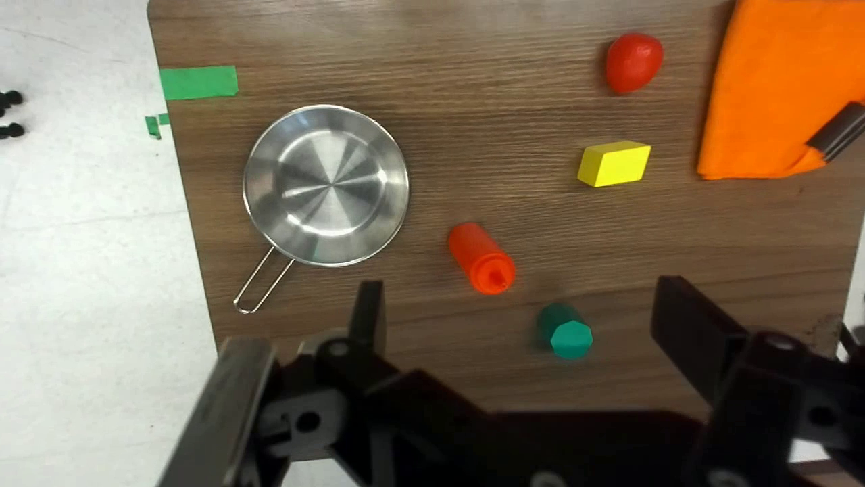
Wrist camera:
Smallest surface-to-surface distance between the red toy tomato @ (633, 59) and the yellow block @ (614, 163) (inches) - 1.6 inches
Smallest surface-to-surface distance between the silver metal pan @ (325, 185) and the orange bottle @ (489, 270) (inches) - 1.7 inches
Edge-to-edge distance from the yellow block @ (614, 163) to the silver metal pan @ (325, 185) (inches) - 6.0 inches
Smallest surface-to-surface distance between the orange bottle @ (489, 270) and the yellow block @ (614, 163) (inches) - 3.8 inches
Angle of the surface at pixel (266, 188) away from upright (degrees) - 54 degrees
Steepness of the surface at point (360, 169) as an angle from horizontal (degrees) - 2 degrees
